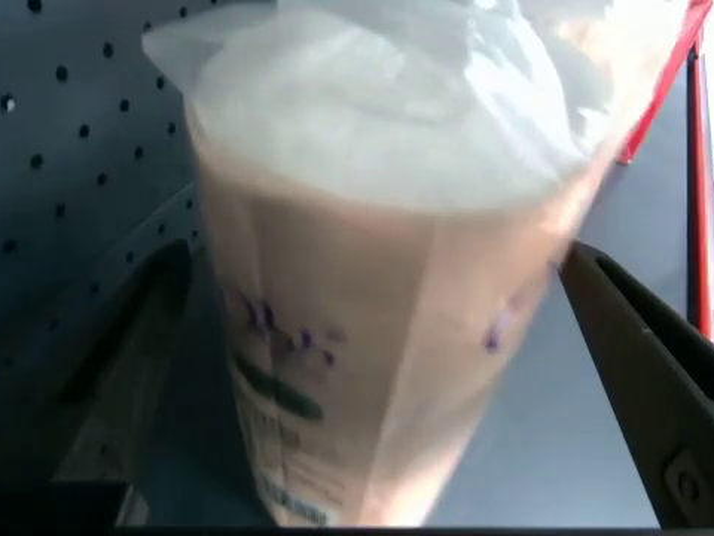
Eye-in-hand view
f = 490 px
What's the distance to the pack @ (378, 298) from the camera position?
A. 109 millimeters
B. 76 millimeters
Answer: B
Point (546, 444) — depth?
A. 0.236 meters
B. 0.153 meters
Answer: A
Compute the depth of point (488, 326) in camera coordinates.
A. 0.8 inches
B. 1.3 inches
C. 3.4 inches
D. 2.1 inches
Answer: C
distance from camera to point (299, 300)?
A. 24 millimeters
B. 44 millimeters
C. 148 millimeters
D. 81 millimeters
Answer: D
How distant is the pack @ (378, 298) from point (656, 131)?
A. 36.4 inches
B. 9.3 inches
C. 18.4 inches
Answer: C
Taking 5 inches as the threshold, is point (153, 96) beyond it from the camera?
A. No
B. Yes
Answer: B
